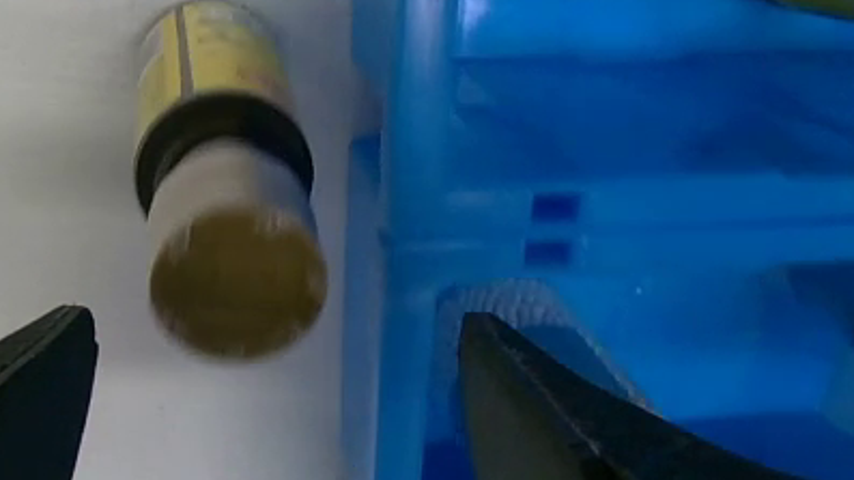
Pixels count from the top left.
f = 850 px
Query: How far ahead along the tool axis is the bottle seen at (222, 194) from the TCP (centimeters)? Answer in JSON.
Result: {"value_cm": 0.6}
Query: For this frame, decide whether the end effector is aligned with the bottle seen at (222, 194) to within 5 cm. Answer in JSON.
Result: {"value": true}
